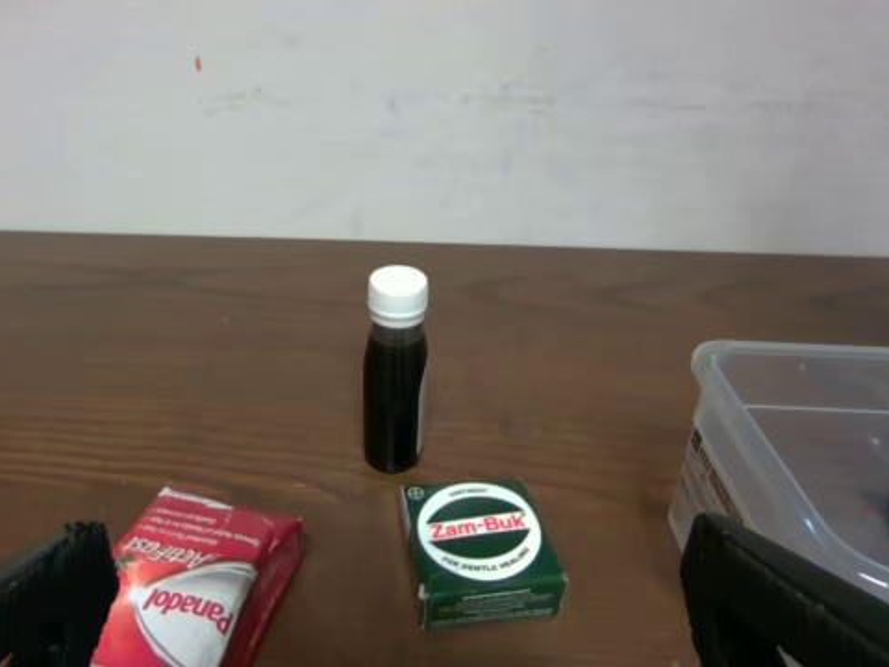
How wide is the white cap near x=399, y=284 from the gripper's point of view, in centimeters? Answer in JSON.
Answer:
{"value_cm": 2.8}
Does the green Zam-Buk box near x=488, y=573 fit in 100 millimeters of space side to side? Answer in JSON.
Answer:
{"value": true}
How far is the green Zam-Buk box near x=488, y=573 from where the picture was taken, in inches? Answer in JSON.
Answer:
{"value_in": 10.1}
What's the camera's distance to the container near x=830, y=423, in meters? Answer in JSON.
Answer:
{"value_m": 0.285}
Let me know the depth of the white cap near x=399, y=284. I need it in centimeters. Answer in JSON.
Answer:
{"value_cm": 29.1}
